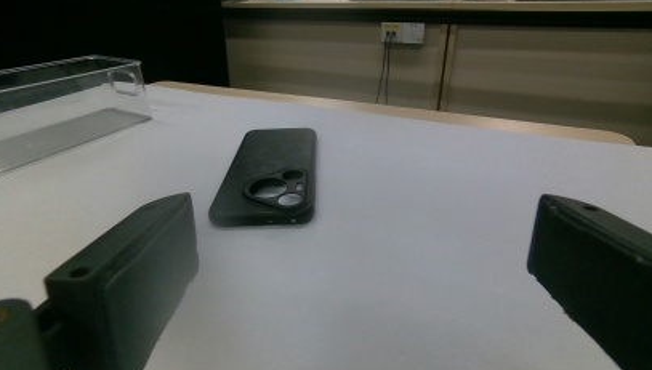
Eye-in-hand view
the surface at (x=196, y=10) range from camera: 126.0 centimetres.
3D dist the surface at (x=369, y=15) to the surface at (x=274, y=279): 129.9 centimetres.
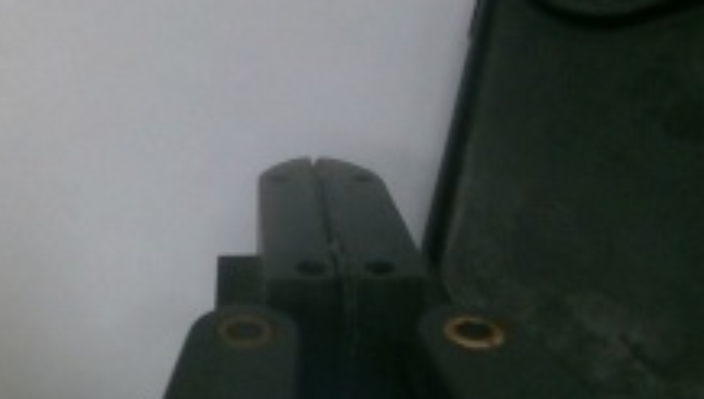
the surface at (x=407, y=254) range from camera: 8.0 centimetres.
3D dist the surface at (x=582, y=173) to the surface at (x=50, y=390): 9.2 centimetres.
